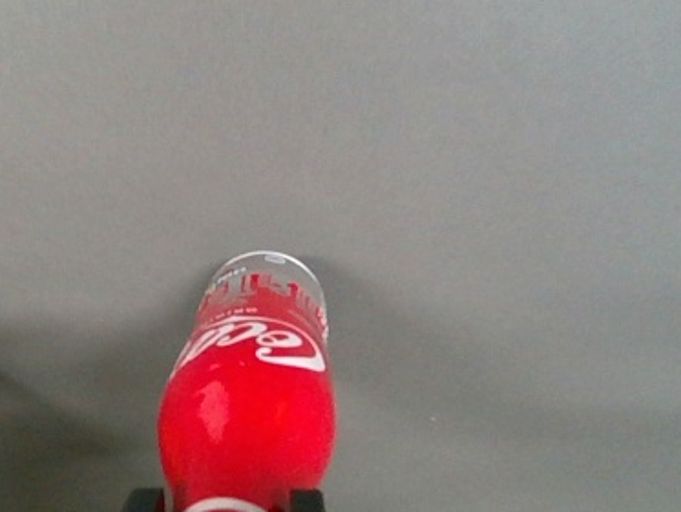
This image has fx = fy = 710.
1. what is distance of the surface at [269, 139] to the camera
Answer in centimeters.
~31.2 cm.
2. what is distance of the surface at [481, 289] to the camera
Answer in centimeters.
~33.7 cm.
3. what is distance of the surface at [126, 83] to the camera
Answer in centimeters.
~30.0 cm.
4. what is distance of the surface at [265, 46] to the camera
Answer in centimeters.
~30.3 cm.
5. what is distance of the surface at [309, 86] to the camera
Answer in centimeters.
~30.9 cm.
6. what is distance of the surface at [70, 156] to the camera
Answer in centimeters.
~30.5 cm.
